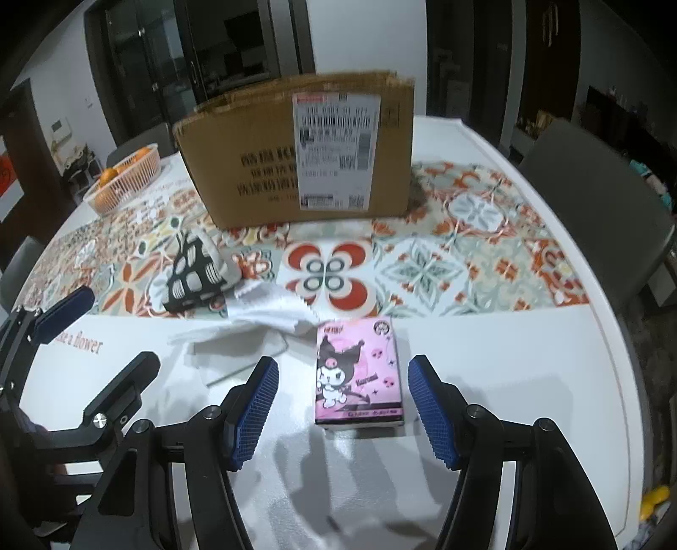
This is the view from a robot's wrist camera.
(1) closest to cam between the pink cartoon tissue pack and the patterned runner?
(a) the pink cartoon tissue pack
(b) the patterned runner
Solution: (a) the pink cartoon tissue pack
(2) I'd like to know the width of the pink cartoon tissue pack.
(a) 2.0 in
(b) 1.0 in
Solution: (a) 2.0 in
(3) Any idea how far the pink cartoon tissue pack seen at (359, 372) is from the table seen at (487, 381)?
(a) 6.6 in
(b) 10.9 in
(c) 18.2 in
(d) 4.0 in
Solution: (d) 4.0 in
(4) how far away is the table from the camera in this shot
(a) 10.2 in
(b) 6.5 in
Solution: (b) 6.5 in
